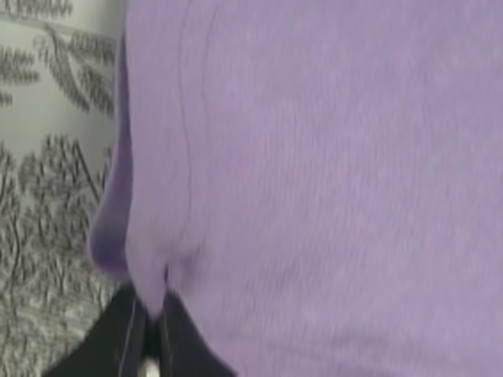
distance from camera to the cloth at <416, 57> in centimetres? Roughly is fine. 15 cm
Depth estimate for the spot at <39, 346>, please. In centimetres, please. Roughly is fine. 17 cm
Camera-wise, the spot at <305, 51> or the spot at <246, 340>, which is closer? the spot at <305, 51>
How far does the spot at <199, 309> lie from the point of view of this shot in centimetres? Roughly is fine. 17 cm
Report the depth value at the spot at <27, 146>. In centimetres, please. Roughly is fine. 15 cm
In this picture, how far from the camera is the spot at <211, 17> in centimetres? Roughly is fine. 14 cm
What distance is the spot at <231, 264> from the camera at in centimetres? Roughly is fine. 16 cm
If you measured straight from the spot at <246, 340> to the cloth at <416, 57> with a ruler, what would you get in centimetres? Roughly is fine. 8 cm
